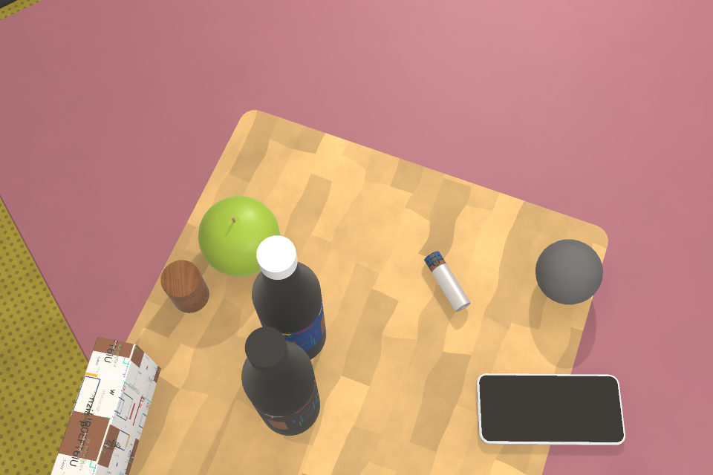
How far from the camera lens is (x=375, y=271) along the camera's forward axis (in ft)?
2.732

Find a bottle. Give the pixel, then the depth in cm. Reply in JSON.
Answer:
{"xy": [289, 295], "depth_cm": 63.8}

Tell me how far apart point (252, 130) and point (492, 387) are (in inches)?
15.40

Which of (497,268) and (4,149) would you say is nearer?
(497,268)

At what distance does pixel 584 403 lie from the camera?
2.531ft

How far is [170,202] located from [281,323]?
0.881 ft

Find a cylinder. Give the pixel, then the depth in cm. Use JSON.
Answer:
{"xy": [185, 286], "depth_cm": 76.9}

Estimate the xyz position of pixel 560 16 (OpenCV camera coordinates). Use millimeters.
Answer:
(250, -271, 960)

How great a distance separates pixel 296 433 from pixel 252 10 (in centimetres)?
51.8

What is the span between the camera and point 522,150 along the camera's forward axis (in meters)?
0.889

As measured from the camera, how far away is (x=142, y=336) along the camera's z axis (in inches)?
31.70

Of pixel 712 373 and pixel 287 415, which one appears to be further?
pixel 712 373

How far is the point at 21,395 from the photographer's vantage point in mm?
1695

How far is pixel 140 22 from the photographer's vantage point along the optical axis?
0.956 m

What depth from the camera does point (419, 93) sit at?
0.918 metres

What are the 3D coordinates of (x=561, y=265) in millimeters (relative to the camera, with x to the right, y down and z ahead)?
(202, 27, 768)

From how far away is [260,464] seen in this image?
2.483 ft

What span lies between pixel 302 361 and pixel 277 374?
0.051 metres

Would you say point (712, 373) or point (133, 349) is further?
point (712, 373)
